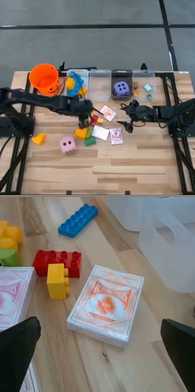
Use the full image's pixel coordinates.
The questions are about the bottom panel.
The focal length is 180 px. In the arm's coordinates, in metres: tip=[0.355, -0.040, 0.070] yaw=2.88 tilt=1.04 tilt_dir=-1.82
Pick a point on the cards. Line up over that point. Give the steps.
Cards: pixel (107, 310)
Spot straight below the gripper: (95, 367)
Gap right in the image ≈ 0.013 m
Gap up in the image ≈ 0.053 m
Image right, in the arm's axes = (cos(yaw), sin(yaw)) = (cos(2.88), sin(2.88)) = (-0.966, 0.259)
Image up, in the arm's axes = (-sin(yaw), cos(yaw)) = (-0.259, -0.966)
Move = gap right · image right + gap up · image up = 0.013 · (-0.966, 0.259) + 0.053 · (-0.259, -0.966) = (-0.026, -0.048) m
Target = tip + move = (0.355, -0.040) + (-0.026, -0.048) = (0.329, -0.088) m
Distance to move = √((-0.026)² + (-0.048)²) = 0.055 m
Lined up to begin with (within 0.02 m)? 0.055 ≥ 0.02, so no
